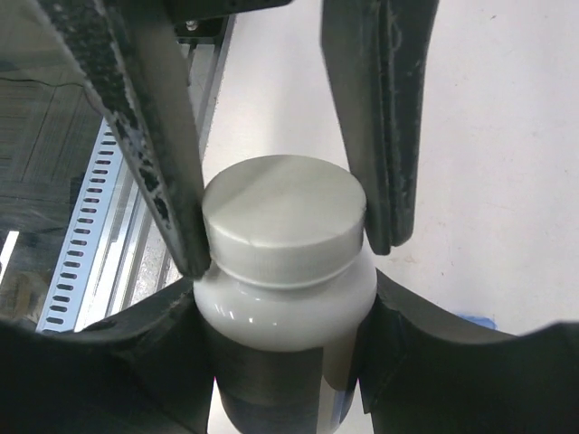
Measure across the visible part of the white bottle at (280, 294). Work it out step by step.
Physical span ≈ 4.8 cm
Edge pixels: (194, 294), (374, 294)
Span in pixels = 374 − 194 = 180 px
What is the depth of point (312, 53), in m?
0.369
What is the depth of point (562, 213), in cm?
29.1
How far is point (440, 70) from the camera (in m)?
0.344
